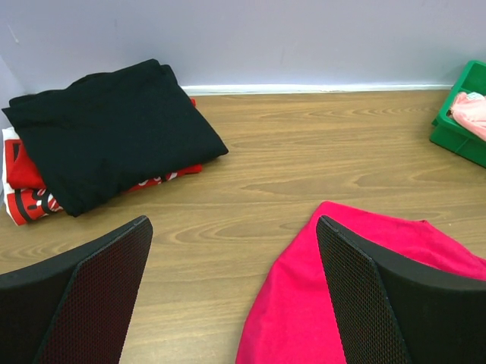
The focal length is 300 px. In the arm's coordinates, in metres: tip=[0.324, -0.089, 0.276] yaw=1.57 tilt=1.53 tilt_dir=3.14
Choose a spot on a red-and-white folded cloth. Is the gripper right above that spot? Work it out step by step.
Red-and-white folded cloth: at (26, 189)
Spot straight below the gripper: (226, 331)
Error right in the picture ≈ -0.280 m
Error up in the picture ≈ 0.164 m
Picture right, in the arm's axes = (cos(yaw), sin(yaw)) = (cos(1.57), sin(1.57)) = (0.001, 1.000)
Picture up, in the arm's axes = (-sin(yaw), cos(yaw)) = (-1.000, 0.001)
Move = error right * picture right + error up * picture up = -0.280 * (0.001, 1.000) + 0.164 * (-1.000, 0.001) = (-0.164, -0.280) m
New position = tip + move = (0.324, -0.089) + (-0.164, -0.280) = (0.160, -0.369) m
Distance to move = sqrt((-0.164)^2 + (-0.280)^2) = 0.324 m
Lined up (within 0.02 m)? 0.324 >= 0.02, so no
